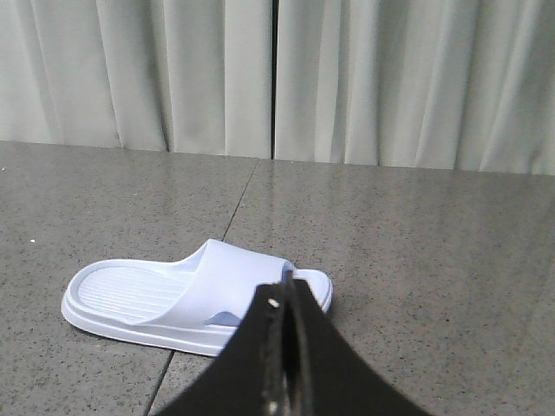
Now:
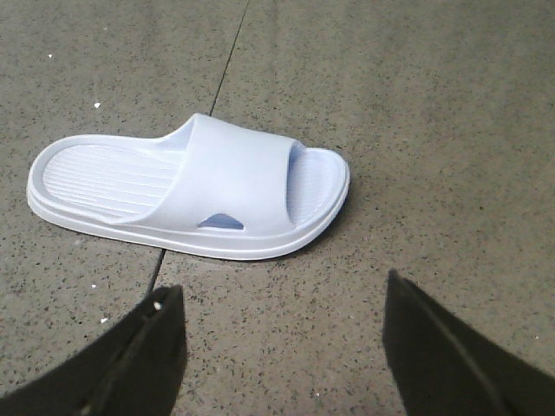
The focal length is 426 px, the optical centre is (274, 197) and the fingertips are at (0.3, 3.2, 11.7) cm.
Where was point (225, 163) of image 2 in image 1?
[230, 272]
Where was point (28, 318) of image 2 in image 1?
[48, 406]
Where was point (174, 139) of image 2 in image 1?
[189, 262]
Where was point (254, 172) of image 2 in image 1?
[254, 279]
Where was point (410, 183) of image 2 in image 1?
[386, 301]
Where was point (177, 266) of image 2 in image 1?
[184, 364]
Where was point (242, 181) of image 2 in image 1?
[244, 285]
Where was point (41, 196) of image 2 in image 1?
[75, 302]
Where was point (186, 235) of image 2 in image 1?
[194, 333]
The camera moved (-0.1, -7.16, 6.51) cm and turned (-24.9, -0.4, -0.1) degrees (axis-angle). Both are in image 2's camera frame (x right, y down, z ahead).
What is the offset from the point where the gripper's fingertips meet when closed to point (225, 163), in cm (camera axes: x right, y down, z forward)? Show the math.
Same point in image 1: (230, 272)
Lens distortion: small
With the camera's turn undone = (230, 272) rotated by (24.9, 0.4, 0.1) degrees = (232, 83)
Disparity in y = 83 - 163 = -80 px
Pixels from centre = 83 - 197 = -114 px
Depth = (focal length · move down - pixels from centre · move ahead) / disparity = (426 · (-7.16) - (-114) · 6.51) / (-80) = (-3050.16 - (-742.14)) / (-80) = -2308.02 / (-80) = 28.9 cm
Right of the camera = (x - centre x) · depth / focal length = (225 - 274) · 28.9 / 426 = -3.3 cm
Down from the camera = (y - centre y) · depth / focal length = (163 - 197) · 28.9 / 426 = -2.3 cm
Offset = (right, down, depth) - fingertips = (-3.3, -2.3, 28.9) - (0.3, 3.2, 11.7) = (-3.6, -5.5, 17.2) cm
Would the fingertips close on that exact spot? no
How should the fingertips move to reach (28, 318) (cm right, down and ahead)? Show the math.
Same point in image 1: (48, 406)
Lens distortion: small
With the camera's turn undone = (48, 406) rotated by (24.9, 0.4, 0.1) degrees = (74, 206)
Disparity in y = 206 - 318 = -112 px
Pixels from centre = 206 - 197 = 9 px
Depth = (focal length · move down - pixels from centre · move ahead) / disparity = (426 · (-7.16) - 9 · 6.51) / (-112) = (-3050.16 - 58.59) / (-112) = -3108.75 / (-112) = 27.8 cm
Right of the camera ≈ -15.9 cm
Down from the camera ≈ 7.8 cm
Offset = (right, down, depth) - fingertips = (-15.9, 7.8, 27.8) - (0.3, 3.2, 11.7) = (-16.2, 4.6, 16.1) cm
Would the fingertips close on that exact spot? no
